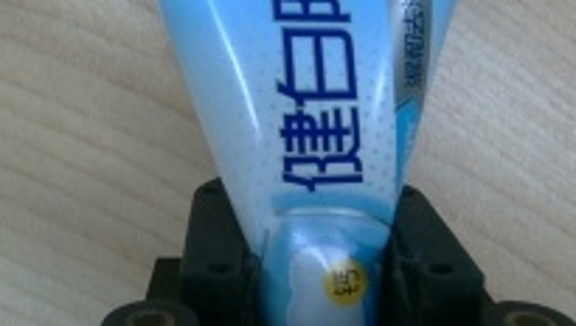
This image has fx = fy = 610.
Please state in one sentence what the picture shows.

The picture shows a light blue tube printed with Chinese characters, positioned between black gripper jaws against a light wood-grain surface.

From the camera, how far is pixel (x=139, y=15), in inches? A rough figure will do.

5

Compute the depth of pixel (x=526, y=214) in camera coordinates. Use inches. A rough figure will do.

5

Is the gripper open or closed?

Partly open, around an object.

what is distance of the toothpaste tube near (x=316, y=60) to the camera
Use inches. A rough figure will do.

3

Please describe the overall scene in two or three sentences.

A light blue tube with dark blue Chinese characters and a small round yellow mark lies above a pale wood-grain surface. Black gripper parts are visible on both sides of the tube at the bottom of the view. No other separate objects are apparent on the surface.

